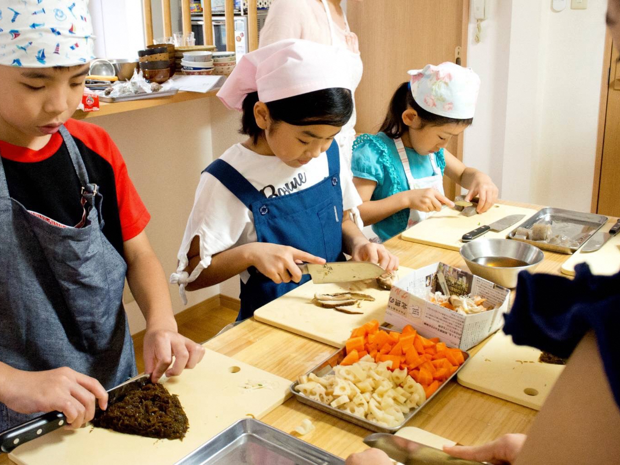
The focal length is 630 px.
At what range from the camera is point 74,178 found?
1.24 meters

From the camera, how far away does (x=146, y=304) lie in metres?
1.31

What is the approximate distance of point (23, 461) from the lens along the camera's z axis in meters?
0.86

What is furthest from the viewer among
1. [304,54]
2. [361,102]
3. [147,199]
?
[361,102]

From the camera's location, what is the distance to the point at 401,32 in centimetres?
371

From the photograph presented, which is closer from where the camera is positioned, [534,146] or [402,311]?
[402,311]

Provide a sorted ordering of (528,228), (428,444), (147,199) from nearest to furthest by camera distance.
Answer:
1. (428,444)
2. (528,228)
3. (147,199)

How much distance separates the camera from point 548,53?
3556mm

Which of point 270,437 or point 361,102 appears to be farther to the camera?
point 361,102

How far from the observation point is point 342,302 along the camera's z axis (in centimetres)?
131

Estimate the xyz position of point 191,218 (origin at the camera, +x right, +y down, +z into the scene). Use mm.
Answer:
(-295, -34, 1561)

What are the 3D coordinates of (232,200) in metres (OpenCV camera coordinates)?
(-0.19, -0.08, 1.54)

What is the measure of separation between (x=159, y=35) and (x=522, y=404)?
518cm

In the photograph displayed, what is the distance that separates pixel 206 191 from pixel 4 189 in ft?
1.68

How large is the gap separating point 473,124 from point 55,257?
293 cm

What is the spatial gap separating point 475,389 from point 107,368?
0.76m

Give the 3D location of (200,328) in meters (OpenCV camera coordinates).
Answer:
(-0.54, 0.47, 3.09)

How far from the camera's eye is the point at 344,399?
37.2 inches

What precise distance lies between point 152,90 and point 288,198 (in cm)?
113

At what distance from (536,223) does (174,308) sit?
1.81m

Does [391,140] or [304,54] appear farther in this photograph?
[391,140]

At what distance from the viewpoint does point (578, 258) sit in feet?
5.17

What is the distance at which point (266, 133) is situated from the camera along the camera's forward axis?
1.55m
